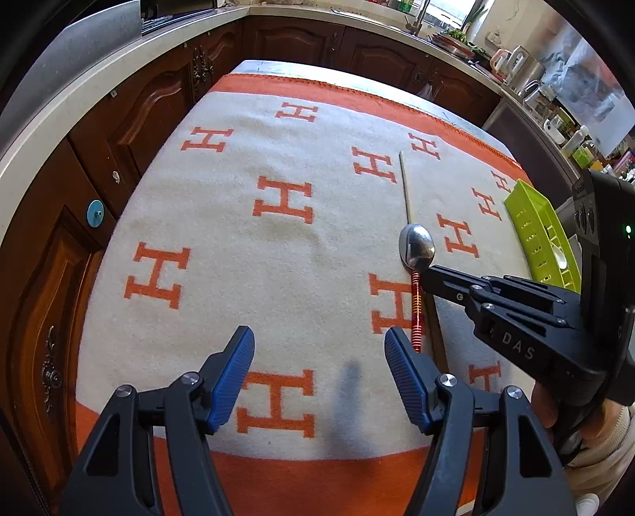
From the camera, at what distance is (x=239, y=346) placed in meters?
0.099

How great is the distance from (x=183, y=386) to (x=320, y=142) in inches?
9.60

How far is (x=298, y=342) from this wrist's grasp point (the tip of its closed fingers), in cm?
2.0

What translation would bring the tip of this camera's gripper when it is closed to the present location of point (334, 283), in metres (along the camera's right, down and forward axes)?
(0.013, -0.025, 0.036)

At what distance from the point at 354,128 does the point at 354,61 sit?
73.8 cm

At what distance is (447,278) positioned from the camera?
6.12 inches

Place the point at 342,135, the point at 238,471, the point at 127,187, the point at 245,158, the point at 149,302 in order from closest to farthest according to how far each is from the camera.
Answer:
the point at 238,471 < the point at 149,302 < the point at 245,158 < the point at 342,135 < the point at 127,187

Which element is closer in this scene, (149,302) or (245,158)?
(149,302)

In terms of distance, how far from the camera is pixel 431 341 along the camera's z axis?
16.4 centimetres

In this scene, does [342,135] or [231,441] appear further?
[342,135]

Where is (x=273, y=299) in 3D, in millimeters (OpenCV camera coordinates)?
(-27, 19, 153)

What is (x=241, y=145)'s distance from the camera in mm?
208

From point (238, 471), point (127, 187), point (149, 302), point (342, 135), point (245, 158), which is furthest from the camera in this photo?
point (127, 187)

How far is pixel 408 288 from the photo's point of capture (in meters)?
0.178

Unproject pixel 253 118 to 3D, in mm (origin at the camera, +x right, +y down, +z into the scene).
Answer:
(-71, -170, 232)

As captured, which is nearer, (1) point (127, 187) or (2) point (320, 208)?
(2) point (320, 208)

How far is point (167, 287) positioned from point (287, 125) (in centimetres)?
20.8

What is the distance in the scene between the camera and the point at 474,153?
1.072ft

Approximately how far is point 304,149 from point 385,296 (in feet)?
0.526

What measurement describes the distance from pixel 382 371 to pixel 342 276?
72mm

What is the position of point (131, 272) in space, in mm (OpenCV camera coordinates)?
(-132, 2, 138)

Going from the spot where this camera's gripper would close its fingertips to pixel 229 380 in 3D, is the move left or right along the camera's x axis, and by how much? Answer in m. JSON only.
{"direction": "left", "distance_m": 0.033}

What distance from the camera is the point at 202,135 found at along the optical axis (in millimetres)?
206

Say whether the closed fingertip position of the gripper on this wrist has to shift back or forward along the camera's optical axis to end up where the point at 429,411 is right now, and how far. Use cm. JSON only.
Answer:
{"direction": "back", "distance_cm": 6.6}

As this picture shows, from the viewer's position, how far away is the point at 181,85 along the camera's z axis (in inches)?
13.55

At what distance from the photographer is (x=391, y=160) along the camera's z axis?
244 millimetres

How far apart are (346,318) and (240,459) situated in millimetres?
115
